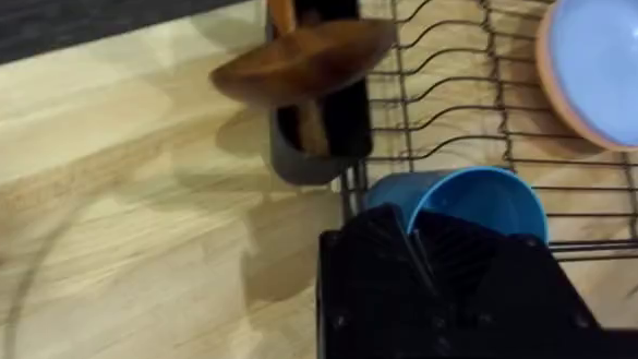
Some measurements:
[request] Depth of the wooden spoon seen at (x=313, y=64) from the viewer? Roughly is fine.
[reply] approx. 0.10 meters
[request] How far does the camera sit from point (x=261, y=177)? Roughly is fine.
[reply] approx. 0.34 meters
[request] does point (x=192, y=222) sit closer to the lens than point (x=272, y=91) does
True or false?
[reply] false
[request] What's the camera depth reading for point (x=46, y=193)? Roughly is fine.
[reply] approx. 0.29 meters
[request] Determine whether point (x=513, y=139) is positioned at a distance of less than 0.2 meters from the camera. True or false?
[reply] false
